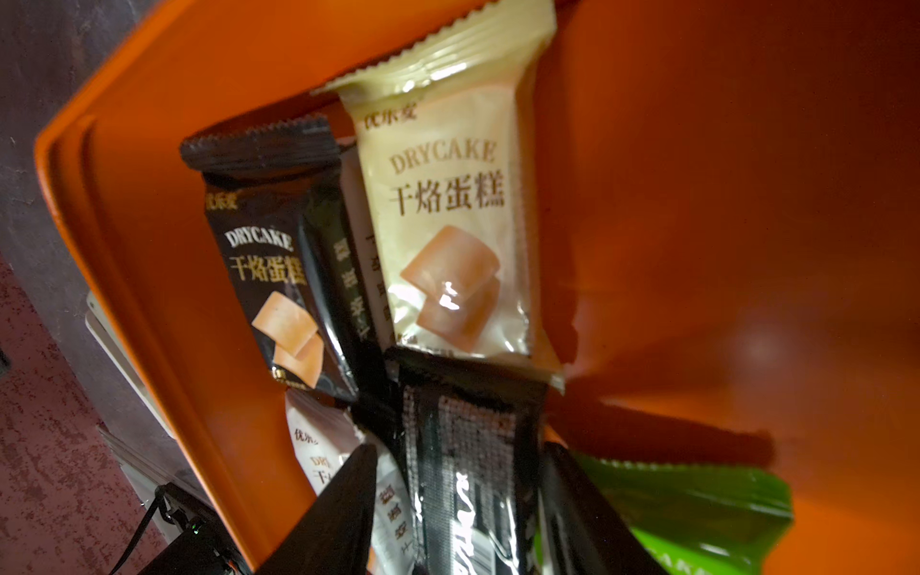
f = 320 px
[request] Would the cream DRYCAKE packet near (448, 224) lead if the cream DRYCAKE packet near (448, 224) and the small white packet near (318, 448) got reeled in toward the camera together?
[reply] Yes
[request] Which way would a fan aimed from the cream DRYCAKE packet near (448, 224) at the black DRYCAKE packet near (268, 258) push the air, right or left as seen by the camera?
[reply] Left
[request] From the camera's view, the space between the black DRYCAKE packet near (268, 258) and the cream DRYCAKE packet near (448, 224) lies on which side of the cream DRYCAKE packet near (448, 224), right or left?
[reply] Left
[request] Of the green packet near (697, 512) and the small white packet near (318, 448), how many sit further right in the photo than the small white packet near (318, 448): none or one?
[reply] One
